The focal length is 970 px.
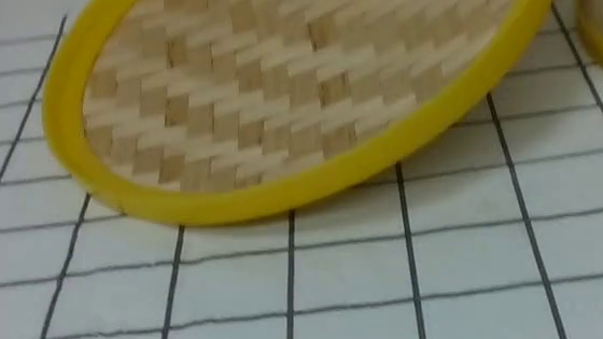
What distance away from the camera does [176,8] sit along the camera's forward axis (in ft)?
1.684

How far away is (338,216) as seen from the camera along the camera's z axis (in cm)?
40.4

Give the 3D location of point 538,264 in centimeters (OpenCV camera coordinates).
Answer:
(8.9, 3.5, 35.8)

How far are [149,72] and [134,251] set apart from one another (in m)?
0.115

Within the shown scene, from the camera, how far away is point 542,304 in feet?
1.114

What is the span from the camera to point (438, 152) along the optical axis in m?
0.432

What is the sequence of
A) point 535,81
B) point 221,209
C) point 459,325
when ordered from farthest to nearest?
1. point 535,81
2. point 221,209
3. point 459,325

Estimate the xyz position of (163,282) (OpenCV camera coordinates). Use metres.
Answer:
(-0.055, 0.045, 0.386)

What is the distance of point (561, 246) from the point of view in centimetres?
36.4

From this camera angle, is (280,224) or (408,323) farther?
(280,224)

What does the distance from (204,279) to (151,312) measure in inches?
0.99

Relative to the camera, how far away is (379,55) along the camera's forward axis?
45.5cm

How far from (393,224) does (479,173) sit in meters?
0.048

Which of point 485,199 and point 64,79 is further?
point 64,79

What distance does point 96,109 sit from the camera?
18.46 inches

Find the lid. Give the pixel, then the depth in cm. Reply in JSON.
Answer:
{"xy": [303, 39], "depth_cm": 49.3}

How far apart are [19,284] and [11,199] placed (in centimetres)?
7.0

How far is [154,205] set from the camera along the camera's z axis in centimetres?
40.9
